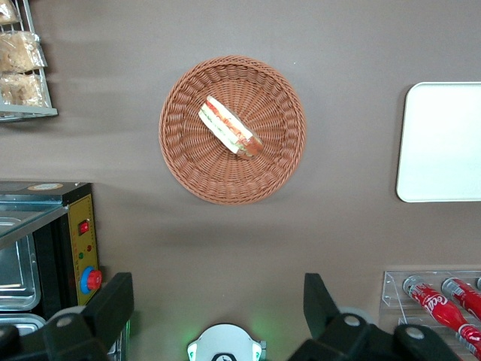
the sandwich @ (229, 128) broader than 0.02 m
Yes
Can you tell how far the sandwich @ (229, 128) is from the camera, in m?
I'd say 0.530 m.
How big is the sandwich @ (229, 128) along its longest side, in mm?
Somewhere around 147 mm.
